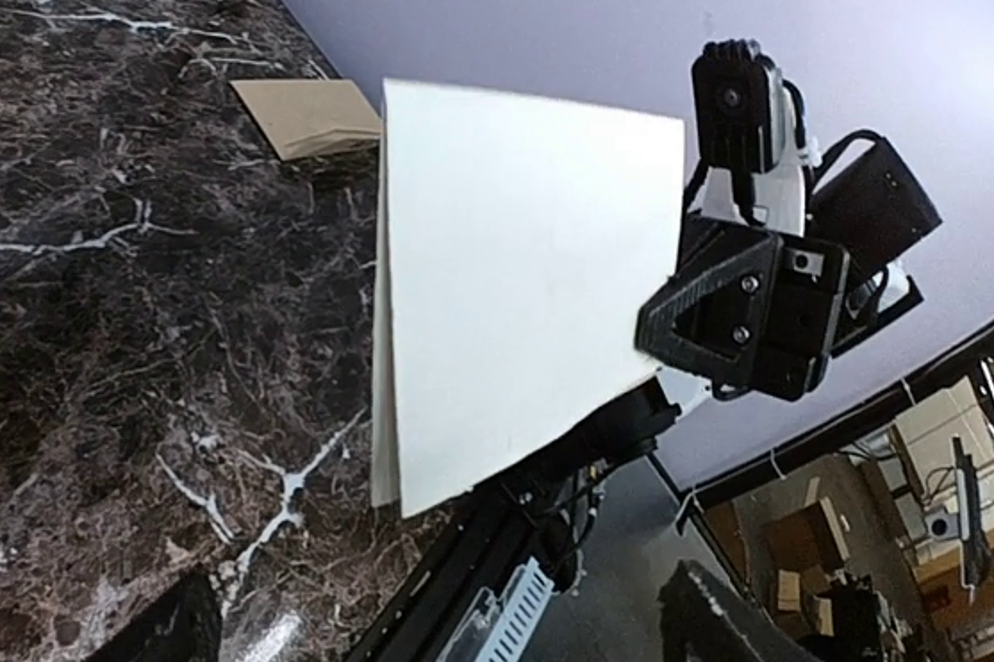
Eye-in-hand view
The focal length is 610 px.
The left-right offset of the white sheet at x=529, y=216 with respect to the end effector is 2.1 centimetres right.
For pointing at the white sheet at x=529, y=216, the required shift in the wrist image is up.
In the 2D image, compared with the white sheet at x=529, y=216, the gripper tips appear lower.
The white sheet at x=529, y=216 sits 14.4 centimetres from the camera.
